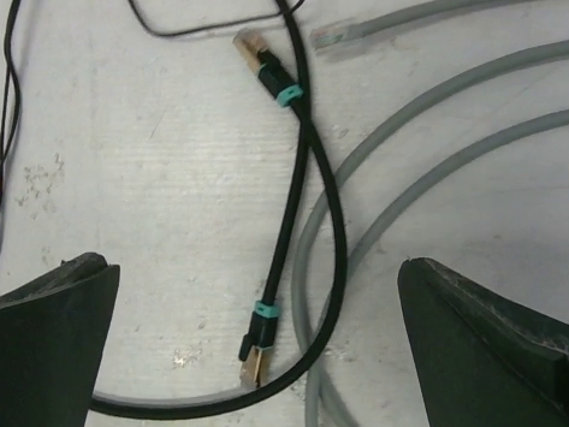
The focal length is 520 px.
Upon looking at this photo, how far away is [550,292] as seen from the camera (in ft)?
0.805

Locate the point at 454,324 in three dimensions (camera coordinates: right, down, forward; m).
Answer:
(0.035, 0.023, 0.110)

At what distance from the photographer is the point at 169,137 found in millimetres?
273

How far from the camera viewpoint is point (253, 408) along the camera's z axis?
0.273 meters

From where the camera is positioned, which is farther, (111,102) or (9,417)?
(111,102)

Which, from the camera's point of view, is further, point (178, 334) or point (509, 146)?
point (178, 334)

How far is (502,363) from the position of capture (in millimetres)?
88

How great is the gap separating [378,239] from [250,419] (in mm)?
115

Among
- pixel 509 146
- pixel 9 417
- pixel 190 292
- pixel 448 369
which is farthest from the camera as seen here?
pixel 190 292

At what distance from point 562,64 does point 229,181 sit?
166 mm

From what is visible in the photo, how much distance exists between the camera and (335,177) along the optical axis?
0.256 metres

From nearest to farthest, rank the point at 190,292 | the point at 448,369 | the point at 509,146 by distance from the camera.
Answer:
1. the point at 448,369
2. the point at 509,146
3. the point at 190,292

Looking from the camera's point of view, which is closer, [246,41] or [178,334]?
[246,41]

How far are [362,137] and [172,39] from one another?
112 mm

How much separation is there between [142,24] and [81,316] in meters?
0.193

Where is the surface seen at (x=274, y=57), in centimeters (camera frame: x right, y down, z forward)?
(-0.5, -7.5, 24.8)

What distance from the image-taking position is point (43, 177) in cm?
28.7

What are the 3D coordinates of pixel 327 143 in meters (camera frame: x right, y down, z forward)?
(0.021, -0.035, 0.259)

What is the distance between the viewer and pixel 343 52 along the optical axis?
25.5 centimetres

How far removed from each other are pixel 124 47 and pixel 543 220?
0.745ft

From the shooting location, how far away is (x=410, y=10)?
0.247 meters

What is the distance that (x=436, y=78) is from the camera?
0.816 feet

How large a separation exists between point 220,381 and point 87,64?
0.609 ft
